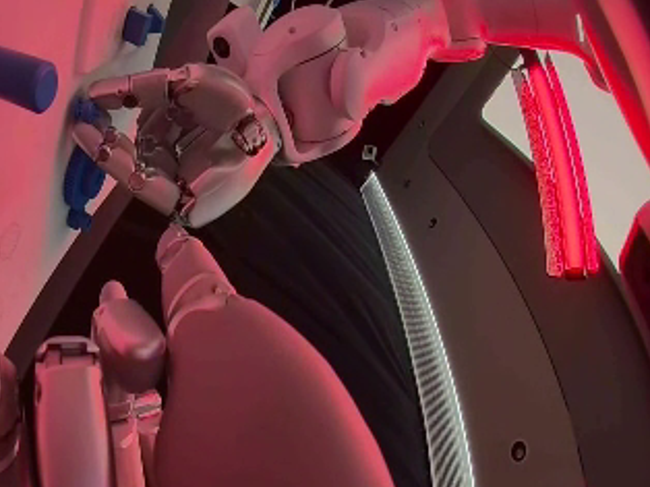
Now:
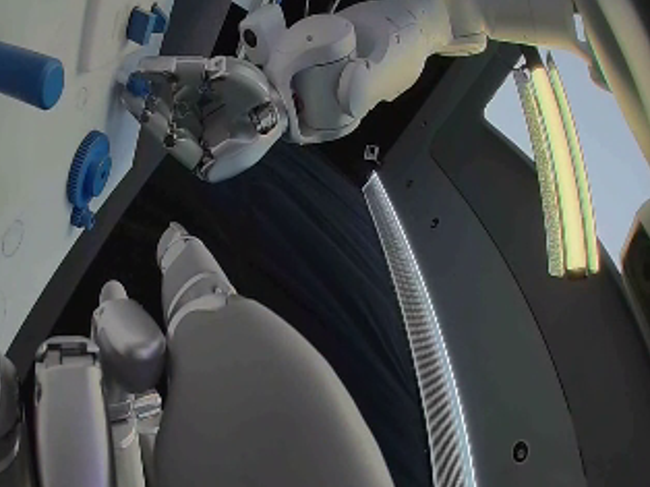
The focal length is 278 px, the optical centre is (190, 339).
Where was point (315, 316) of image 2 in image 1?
[313, 316]
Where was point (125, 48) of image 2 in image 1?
[121, 50]
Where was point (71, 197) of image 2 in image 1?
[67, 199]
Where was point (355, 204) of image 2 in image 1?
[353, 204]
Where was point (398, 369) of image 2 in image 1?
[397, 370]
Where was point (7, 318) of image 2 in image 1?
[3, 321]
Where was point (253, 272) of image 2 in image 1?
[251, 274]
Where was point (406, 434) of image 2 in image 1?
[405, 434]
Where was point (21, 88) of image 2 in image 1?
[15, 91]
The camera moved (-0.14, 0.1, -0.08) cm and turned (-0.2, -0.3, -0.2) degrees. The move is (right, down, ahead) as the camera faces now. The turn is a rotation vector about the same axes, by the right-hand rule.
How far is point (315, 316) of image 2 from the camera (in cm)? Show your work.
Same point in image 1: (313, 316)
Lens distortion: too large to triangulate
Depth ≈ 112.3 cm
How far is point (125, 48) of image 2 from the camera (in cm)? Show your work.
Same point in image 1: (121, 50)
Lens distortion: too large to triangulate
Depth ≈ 17.8 cm
